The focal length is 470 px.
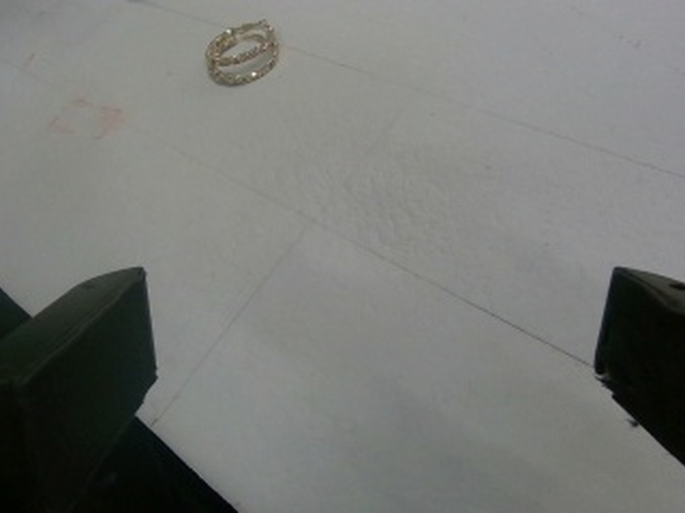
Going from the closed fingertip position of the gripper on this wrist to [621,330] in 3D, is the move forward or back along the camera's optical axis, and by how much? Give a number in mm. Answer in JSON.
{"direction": "back", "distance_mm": 27}

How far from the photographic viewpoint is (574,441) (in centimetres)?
15.2

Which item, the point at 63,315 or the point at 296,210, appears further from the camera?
the point at 296,210

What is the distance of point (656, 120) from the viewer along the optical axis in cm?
20.8

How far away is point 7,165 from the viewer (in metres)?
0.268

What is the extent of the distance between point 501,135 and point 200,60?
0.615ft

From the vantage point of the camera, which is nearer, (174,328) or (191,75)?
(174,328)

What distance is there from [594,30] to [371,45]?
11.6 centimetres

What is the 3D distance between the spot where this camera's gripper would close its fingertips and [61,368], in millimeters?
67

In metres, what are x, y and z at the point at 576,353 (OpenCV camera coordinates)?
(0.082, 0.034, 0.165)

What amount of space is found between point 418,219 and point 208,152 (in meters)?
0.118

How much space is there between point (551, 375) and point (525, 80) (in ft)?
0.484

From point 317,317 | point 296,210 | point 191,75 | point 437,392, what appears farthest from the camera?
point 191,75

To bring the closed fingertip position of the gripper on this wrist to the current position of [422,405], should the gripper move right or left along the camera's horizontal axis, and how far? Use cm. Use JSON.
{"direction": "right", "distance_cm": 2.2}

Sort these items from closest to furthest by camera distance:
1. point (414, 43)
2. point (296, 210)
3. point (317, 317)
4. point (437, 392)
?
point (437, 392)
point (317, 317)
point (296, 210)
point (414, 43)

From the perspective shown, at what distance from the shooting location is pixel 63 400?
0.064m

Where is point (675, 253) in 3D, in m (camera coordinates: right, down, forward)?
(0.126, -0.001, 0.178)

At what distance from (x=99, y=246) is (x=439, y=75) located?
7.64 inches

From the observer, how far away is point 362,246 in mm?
201

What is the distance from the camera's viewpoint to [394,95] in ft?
0.795

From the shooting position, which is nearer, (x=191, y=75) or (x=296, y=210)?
(x=296, y=210)

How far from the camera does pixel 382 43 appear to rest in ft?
0.865

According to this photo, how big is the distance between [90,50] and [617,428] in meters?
0.364

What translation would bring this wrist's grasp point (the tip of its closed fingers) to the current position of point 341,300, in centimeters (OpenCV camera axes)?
(-0.7, 1.2, 7.8)

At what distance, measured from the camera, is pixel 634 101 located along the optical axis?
0.706 feet

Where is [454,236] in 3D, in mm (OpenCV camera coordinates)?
(47, -9, 196)

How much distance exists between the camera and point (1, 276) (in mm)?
229
